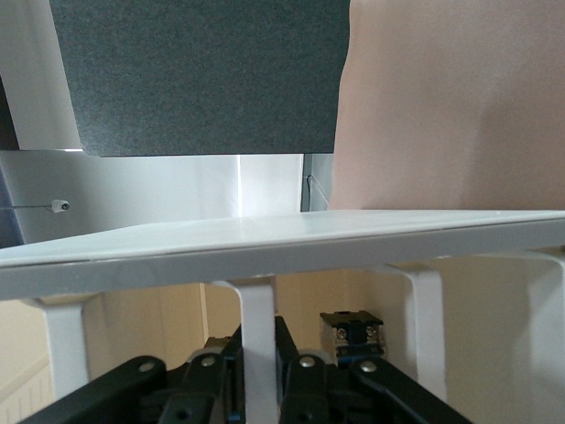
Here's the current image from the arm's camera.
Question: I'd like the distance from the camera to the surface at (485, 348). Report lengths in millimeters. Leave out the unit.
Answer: 205

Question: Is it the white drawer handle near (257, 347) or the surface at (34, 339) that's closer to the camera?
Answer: white drawer handle near (257, 347)

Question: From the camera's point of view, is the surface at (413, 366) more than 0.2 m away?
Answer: nope

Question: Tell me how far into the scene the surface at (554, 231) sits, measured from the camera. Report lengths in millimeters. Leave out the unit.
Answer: 138

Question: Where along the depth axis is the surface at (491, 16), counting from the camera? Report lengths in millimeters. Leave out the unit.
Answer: 229

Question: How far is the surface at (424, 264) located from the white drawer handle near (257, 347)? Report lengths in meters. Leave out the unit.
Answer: 0.073

